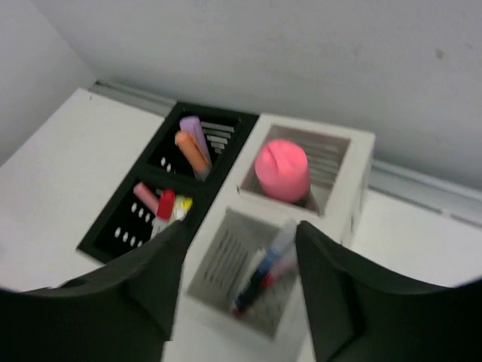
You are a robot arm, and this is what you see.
1. At which pixel can you see a pink stick, and how far away, in centimetres? If it isn't there, say "not visible".
(147, 196), 29.2cm
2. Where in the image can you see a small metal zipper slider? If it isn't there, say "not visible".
not visible
